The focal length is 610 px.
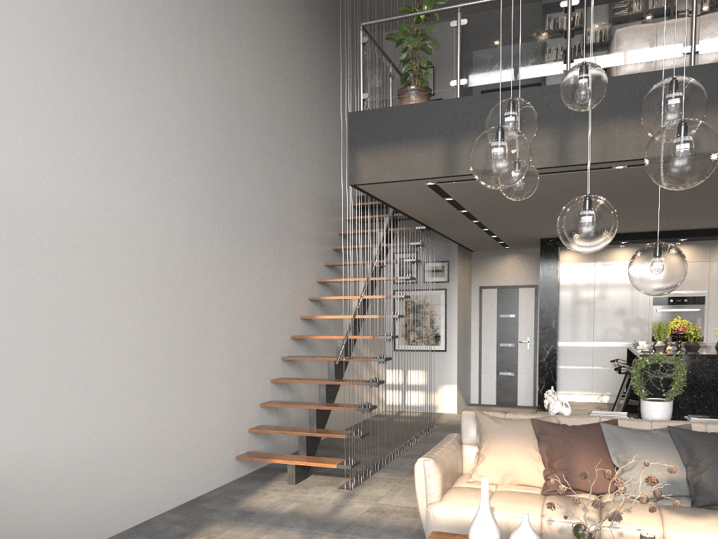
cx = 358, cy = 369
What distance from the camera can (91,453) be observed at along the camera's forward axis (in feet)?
13.6

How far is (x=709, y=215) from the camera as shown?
275 inches

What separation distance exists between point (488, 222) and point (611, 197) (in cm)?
169

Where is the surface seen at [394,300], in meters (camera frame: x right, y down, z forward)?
(0.57, -1.12, 9.93)

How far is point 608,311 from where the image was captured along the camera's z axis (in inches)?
353

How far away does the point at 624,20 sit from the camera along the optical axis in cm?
446

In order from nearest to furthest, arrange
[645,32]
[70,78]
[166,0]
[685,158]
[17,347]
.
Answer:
[685,158]
[17,347]
[70,78]
[645,32]
[166,0]

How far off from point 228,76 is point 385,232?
2.09 meters

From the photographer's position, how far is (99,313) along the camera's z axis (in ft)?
13.7

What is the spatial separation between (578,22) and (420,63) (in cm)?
122

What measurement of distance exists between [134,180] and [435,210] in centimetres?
317

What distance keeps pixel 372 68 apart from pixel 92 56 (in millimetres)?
2209

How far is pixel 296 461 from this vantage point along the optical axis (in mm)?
5604

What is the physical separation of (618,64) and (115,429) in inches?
177

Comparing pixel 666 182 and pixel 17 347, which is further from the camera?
pixel 17 347

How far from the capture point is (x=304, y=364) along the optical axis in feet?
23.6

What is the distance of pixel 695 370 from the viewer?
5.82 meters

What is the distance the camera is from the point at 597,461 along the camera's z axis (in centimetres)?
394

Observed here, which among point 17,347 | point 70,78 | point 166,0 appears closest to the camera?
point 17,347

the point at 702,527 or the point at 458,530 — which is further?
the point at 458,530

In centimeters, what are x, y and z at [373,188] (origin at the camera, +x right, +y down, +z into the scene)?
(13, -158, 536)

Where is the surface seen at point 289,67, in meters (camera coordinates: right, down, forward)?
(-0.76, -3.28, 6.69)

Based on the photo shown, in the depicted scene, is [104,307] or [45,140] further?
[104,307]
